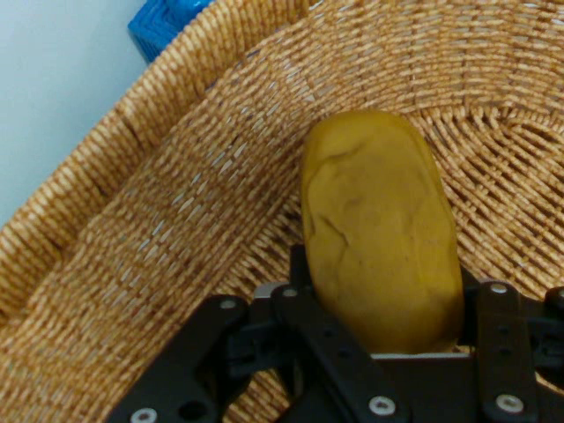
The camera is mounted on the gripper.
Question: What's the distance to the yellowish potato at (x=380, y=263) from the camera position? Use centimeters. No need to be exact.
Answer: Roughly 15 cm from the viewpoint.

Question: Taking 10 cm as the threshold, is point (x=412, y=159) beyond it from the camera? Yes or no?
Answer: yes

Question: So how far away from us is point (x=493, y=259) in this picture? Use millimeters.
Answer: Depth: 212 mm.

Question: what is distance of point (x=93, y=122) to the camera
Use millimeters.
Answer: Estimated at 396 mm.

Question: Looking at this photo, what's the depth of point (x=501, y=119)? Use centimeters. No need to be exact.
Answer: Close to 23 cm.

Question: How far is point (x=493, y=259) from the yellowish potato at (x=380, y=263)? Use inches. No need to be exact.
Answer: I'd say 3 in.

